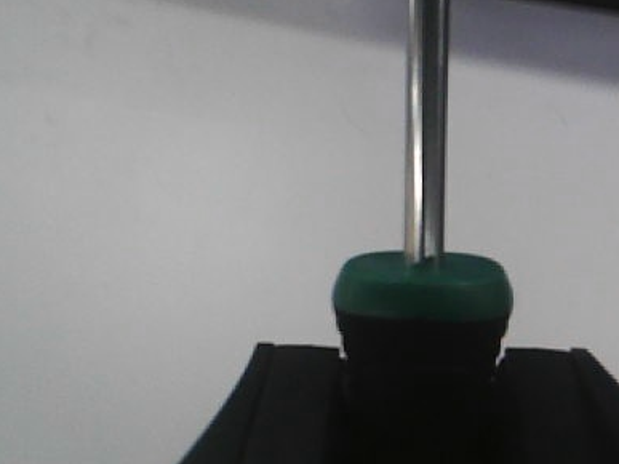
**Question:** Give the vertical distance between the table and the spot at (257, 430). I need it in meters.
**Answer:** 0.319 m

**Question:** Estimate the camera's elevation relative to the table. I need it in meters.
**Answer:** 0.407 m

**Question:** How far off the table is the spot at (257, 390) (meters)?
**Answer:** 0.314 m

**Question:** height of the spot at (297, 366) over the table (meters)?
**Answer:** 0.311 m

